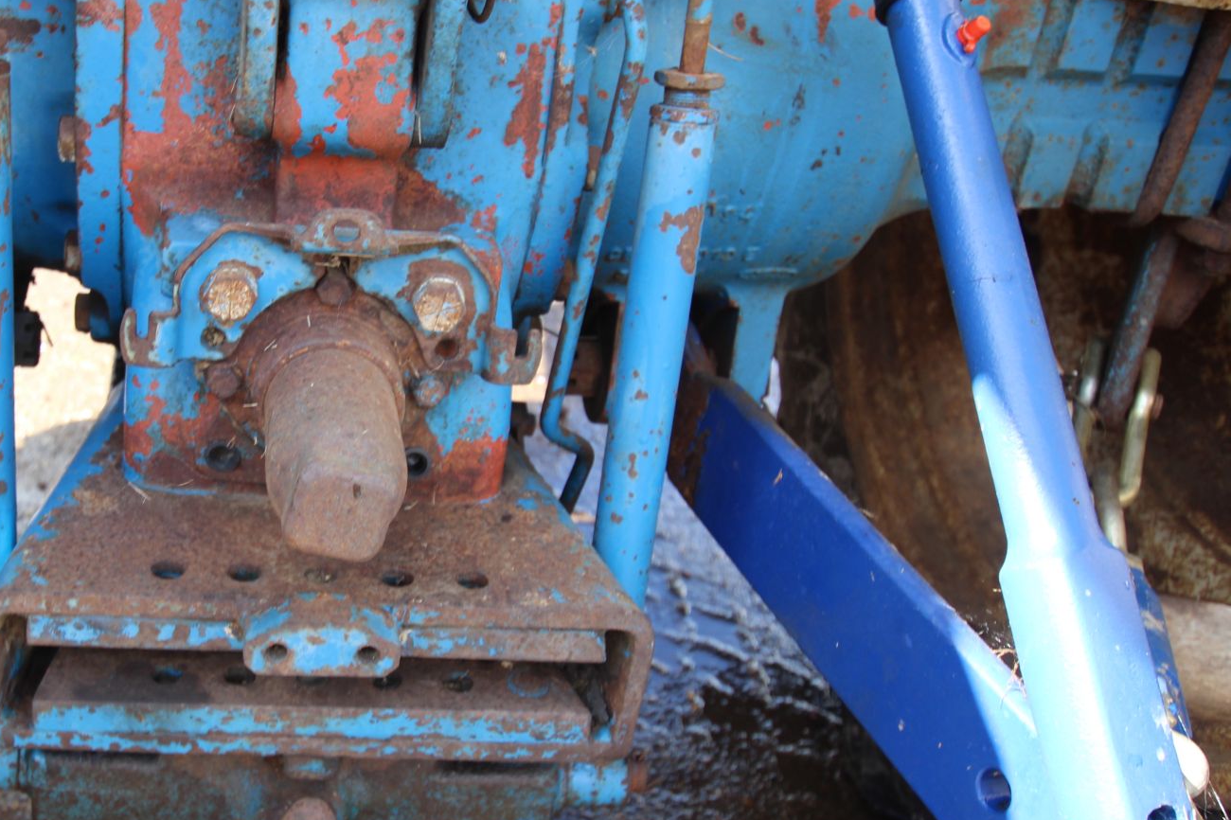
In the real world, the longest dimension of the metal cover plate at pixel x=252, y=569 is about 31.3 cm.
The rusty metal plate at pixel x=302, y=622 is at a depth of 103.3 cm.
